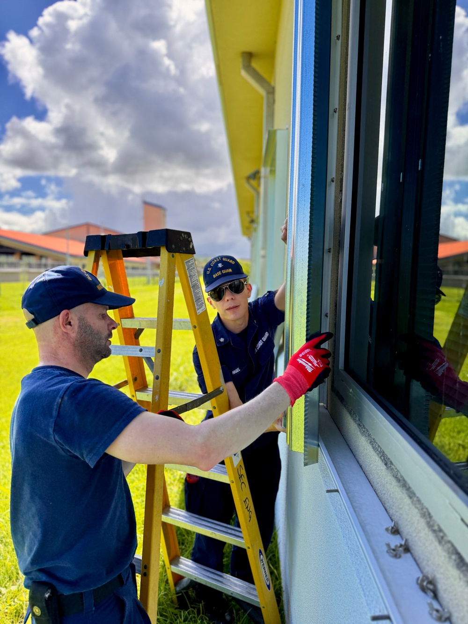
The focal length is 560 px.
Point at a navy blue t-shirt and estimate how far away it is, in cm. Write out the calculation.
Location: (70, 480)
Opposite edges: (64, 368), (76, 591)
Span in pixels = √((76 - 64)² + (591 - 368)²) = 223 px
Real span ≈ 54.8 cm
Depth = focal length · real span / span in pixels = 560 · 54.8 / 223 = 137.6 cm
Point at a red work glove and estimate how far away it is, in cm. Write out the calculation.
Location: (306, 367)
Opposite edges: (291, 406), (331, 332)
Span in pixels = √((331 - 291)² + (406 - 332)²) = 84 px
Real span ≈ 20.4 cm
Depth = focal length · real span / span in pixels = 560 · 20.4 / 84 = 136.0 cm
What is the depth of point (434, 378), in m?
1.289
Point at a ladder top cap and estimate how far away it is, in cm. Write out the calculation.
Location: (142, 242)
Opposite edges: (85, 245), (192, 241)
Span in pixels = √((192 - 85)² + (245 - 241)²) = 107 px
Real span ≈ 30.8 cm
Depth = focal length · real span / span in pixels = 560 · 30.8 / 107 = 161.2 cm
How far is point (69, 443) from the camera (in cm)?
128.1
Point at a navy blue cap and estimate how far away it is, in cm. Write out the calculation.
Location: (66, 294)
Opposite edges: (22, 297), (132, 297)
Span in pixels = 132 - 22 = 110 px
Real span ≈ 28.2 cm
Depth = focal length · real span / span in pixels = 560 · 28.2 / 110 = 143.6 cm
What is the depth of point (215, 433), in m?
1.301
